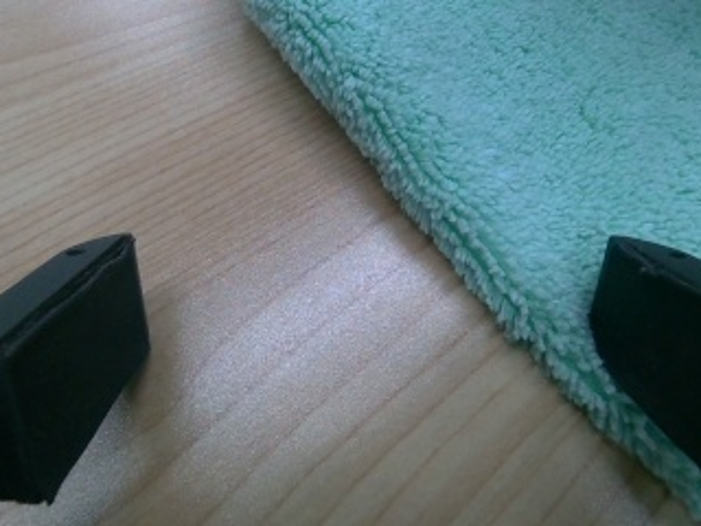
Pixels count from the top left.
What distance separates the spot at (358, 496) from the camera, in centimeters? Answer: The depth is 8.6 cm.
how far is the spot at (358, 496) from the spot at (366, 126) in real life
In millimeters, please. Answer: About 74 mm, straight-line.
